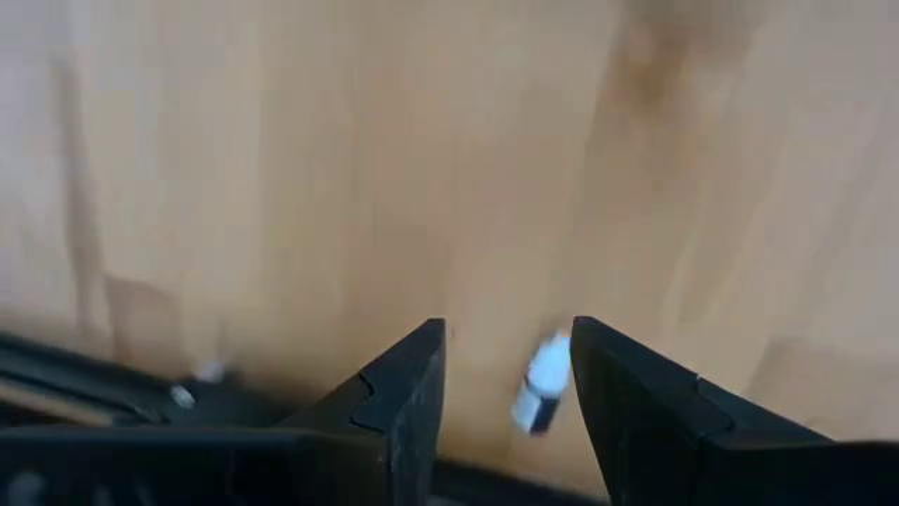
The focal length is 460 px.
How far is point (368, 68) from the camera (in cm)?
18.7
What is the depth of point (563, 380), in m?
0.22
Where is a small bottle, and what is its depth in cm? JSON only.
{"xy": [544, 385], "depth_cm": 21.8}
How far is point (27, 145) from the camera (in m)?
0.23
